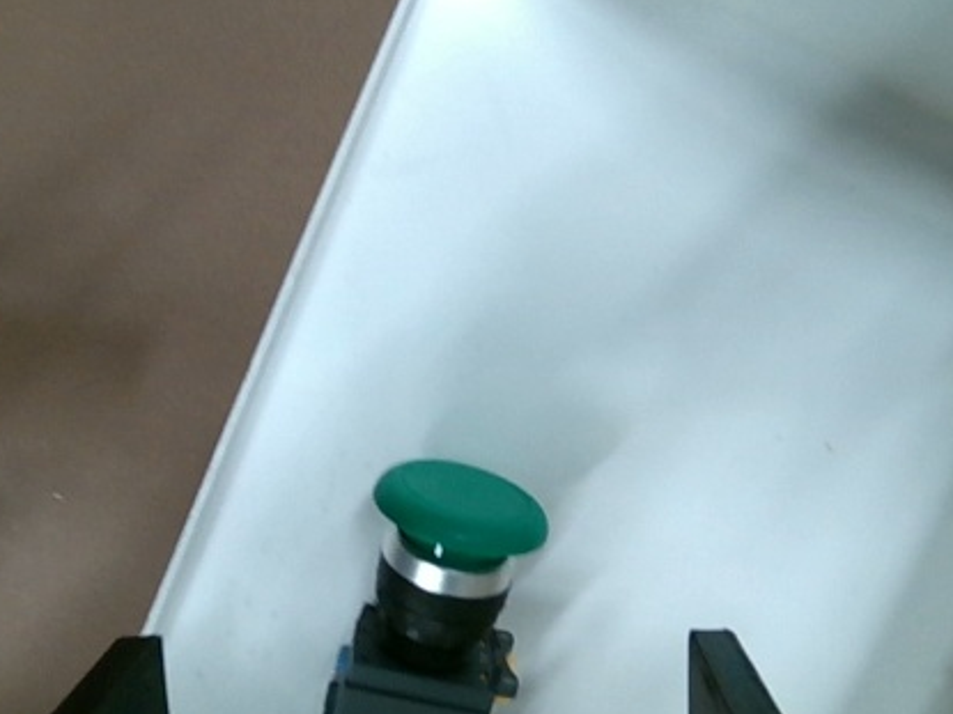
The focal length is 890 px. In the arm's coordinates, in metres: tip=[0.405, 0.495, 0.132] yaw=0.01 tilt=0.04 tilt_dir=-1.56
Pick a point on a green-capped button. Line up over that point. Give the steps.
Green-capped button: pixel (462, 517)
Spot straight below the gripper: (435, 570)
Gap right in the picture ≈ 0.006 m
Gap up in the picture ≈ 0.011 m
Picture right, in the arm's axes = (cos(yaw), sin(yaw)) = (cos(0.01), sin(0.01)) = (1.000, 0.010)
Picture up, in the arm's axes = (-sin(yaw), cos(yaw)) = (-0.010, 1.000)
Move = gap right · picture right + gap up · picture up = 0.006 · (1.000, 0.010) + 0.011 · (-0.010, 1.000) = (0.006, 0.011) m
Goal = tip + move = (0.405, 0.495) + (0.006, 0.011) = (0.411, 0.506) m
Length of the move = √(0.006² + 0.011²) = 0.013 m
Already lined up (within 0.02 m)? 0.013 < 0.02, so yes
